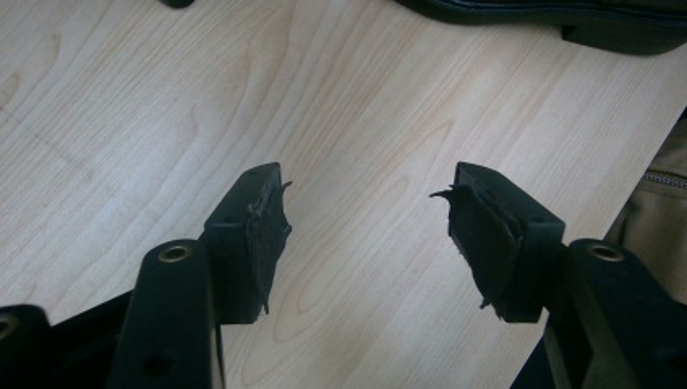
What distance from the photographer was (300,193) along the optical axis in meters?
0.217

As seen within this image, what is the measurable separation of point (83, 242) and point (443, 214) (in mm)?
216

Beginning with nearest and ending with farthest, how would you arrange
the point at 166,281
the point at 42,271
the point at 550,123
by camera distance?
the point at 166,281 < the point at 42,271 < the point at 550,123

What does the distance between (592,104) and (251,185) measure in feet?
0.815

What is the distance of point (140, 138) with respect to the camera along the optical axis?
0.701 ft

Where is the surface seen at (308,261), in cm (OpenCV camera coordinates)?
(-2.1, 4.0, 21.2)

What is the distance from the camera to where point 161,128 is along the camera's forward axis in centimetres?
21.5

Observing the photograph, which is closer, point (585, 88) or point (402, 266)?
point (402, 266)

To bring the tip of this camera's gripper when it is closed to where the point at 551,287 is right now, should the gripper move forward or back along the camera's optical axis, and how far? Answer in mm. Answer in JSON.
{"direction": "back", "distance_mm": 33}

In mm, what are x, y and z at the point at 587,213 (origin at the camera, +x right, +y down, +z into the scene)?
(160, 12, 229)

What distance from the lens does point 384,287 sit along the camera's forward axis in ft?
0.701

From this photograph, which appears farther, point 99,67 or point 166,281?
point 99,67

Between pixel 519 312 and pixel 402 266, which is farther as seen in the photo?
pixel 402 266

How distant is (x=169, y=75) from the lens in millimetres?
220

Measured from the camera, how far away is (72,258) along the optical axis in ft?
0.666

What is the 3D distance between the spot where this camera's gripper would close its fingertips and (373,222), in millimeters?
108

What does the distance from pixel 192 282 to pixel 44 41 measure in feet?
0.800

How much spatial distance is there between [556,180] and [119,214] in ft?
0.903

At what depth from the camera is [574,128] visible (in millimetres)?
235

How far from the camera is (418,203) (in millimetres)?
221

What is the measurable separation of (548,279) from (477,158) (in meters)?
0.160

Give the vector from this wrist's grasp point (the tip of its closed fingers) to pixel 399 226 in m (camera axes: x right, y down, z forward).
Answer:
(0.025, 0.017, 0.107)

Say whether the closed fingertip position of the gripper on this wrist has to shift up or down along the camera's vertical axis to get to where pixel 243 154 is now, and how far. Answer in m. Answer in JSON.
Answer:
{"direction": "up", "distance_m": 0.027}

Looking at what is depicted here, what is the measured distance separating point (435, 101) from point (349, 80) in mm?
58

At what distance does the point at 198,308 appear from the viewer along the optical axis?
60mm

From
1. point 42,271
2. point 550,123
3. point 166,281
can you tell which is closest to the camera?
point 166,281

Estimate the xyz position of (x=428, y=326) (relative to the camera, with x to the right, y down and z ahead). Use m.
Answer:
(0.051, 0.080, 0.213)
